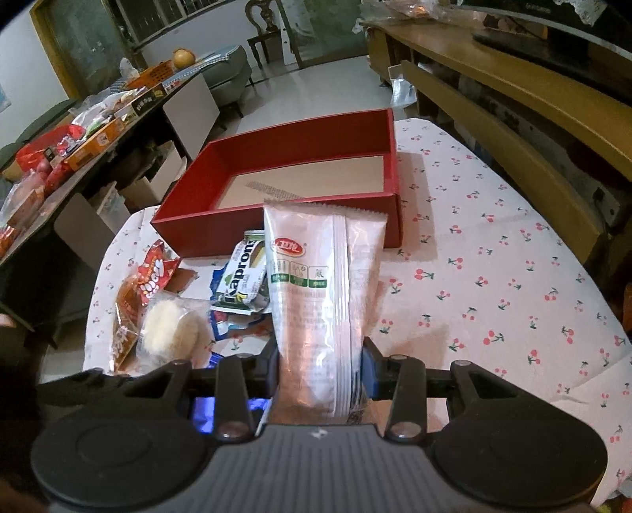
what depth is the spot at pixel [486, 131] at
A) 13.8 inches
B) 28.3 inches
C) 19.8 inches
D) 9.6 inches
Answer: A
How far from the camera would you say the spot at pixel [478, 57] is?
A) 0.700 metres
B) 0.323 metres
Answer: B
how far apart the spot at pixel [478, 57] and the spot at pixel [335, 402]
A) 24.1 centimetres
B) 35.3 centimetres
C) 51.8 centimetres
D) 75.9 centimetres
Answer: C
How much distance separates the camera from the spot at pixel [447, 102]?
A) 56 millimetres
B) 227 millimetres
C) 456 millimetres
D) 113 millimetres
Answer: C
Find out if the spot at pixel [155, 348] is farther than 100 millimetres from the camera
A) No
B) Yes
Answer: B
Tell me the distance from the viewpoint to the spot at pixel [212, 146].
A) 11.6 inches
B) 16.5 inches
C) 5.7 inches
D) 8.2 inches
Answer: B
